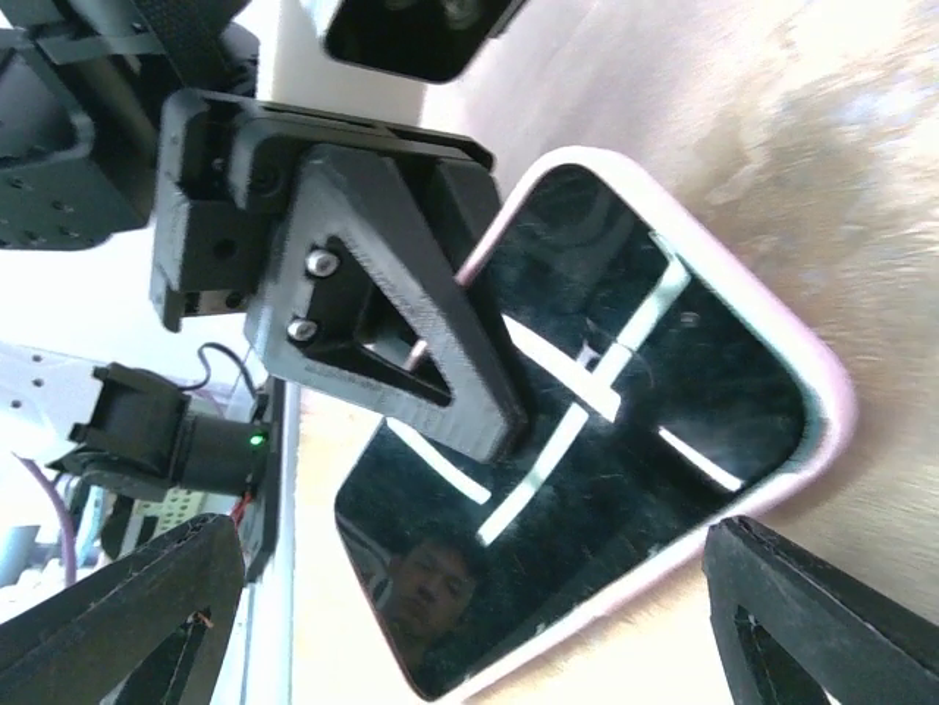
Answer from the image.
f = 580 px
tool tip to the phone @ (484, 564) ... 1.9 in
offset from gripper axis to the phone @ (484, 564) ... right: 0.1 in; down: 1.4 in
